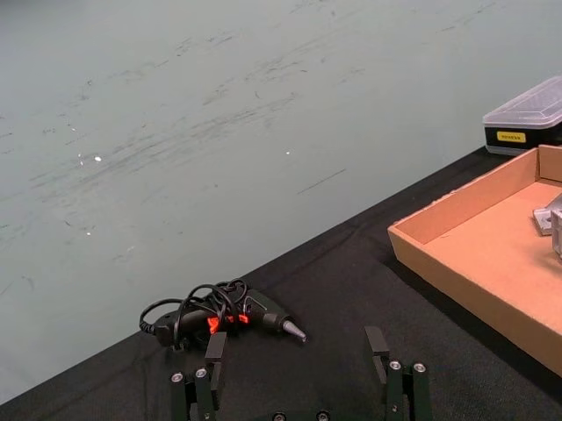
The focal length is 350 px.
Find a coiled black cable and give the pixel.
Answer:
[233, 309]

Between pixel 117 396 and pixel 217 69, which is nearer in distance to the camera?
pixel 117 396

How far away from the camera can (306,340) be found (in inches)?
11.76

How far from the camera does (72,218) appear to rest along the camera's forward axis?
1.955 feet

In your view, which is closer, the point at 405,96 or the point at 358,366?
the point at 358,366

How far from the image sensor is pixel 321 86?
66.4 cm

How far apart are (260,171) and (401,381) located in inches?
22.27

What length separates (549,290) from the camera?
254 mm

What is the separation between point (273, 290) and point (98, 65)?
0.457 metres

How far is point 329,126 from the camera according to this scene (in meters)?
0.693

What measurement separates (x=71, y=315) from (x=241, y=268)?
0.329 metres

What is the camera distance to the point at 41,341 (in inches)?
25.12

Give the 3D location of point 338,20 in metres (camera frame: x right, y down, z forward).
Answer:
(0.104, -0.343, 0.638)

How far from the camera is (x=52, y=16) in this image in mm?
512

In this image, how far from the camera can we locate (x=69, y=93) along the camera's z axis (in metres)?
0.545

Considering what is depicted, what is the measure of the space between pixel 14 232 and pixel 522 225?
72.1 centimetres

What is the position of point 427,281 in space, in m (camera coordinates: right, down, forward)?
(0.130, 0.068, 0.308)

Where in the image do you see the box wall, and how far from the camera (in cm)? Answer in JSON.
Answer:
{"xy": [457, 205], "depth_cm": 35.2}

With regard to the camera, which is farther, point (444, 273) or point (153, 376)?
point (153, 376)
